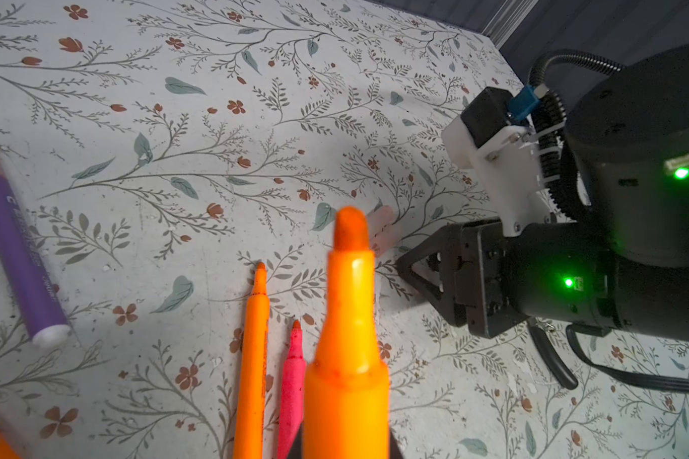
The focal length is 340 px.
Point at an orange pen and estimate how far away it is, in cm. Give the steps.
Location: (346, 358)
Opposite edges: (307, 375), (389, 375)
Size in the image = 389 - 307 = 82 px
Physical size ≈ 1.4 cm
Depth = focal length · physical size / size in the image = 340 · 1.4 / 82 = 5.8 cm
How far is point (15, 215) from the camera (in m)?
0.18
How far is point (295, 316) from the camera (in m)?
0.24
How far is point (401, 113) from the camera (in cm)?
42.6
